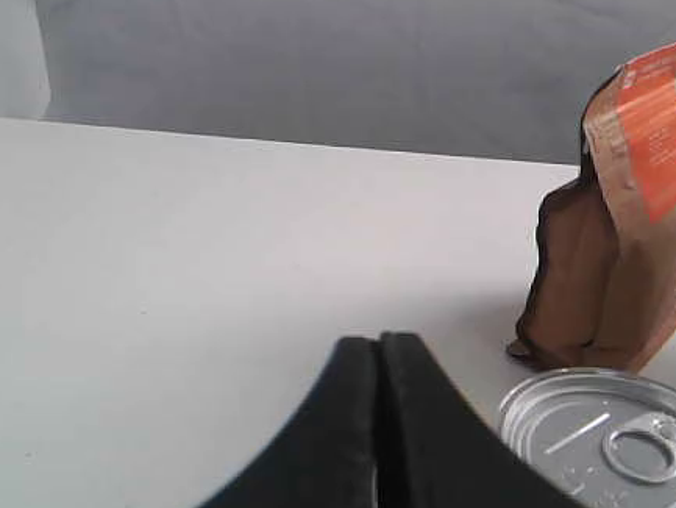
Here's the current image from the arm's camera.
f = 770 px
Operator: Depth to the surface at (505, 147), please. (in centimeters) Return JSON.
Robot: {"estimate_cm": 89.6}
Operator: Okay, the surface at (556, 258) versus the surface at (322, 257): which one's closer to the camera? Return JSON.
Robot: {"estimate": "surface at (556, 258)"}
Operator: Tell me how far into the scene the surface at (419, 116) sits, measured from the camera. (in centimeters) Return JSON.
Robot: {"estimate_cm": 89.3}
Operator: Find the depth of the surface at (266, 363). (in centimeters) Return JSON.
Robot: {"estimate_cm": 42.6}
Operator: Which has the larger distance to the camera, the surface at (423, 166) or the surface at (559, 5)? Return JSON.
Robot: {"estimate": "surface at (559, 5)"}
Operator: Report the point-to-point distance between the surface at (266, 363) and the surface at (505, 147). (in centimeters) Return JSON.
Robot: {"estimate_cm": 55.8}
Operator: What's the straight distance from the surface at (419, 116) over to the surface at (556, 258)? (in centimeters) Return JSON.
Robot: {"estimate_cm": 53.2}
